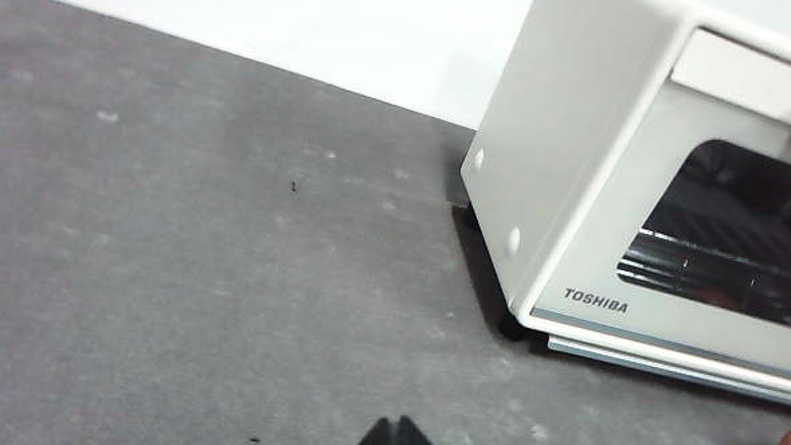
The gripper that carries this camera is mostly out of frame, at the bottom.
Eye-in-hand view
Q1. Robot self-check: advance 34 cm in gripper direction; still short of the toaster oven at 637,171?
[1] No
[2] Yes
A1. [1] No

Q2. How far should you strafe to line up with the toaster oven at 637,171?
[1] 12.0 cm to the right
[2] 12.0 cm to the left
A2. [1] 12.0 cm to the right

